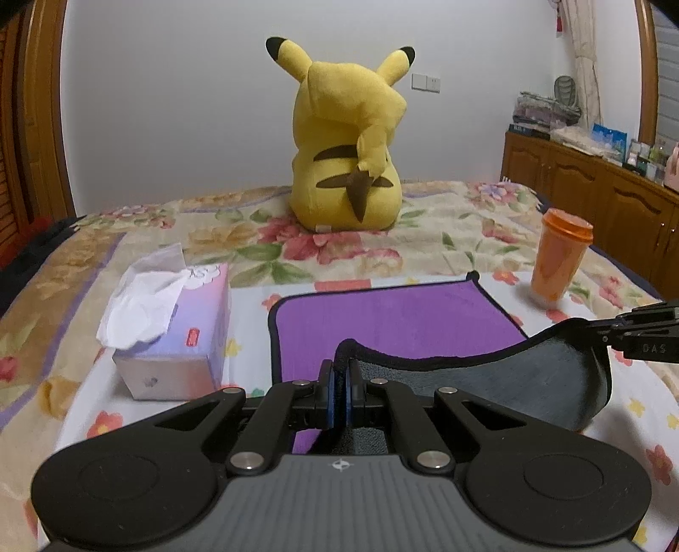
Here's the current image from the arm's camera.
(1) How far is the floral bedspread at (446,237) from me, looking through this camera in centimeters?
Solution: approx. 64.3 cm
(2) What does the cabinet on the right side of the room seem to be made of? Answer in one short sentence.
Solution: The cabinet seems to be made of brown wood.
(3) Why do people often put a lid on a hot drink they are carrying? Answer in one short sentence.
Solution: A lid helps stop the drink from spilling and keeps it warm for longer.
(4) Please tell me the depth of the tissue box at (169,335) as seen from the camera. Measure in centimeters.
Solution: approx. 23.6 cm
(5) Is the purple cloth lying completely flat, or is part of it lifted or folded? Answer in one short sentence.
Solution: Its near side is lifted and folded back, showing a grey underside.
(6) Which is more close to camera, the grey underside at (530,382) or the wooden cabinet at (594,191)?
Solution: the grey underside
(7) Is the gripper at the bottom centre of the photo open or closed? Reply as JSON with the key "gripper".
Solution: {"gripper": "closed"}
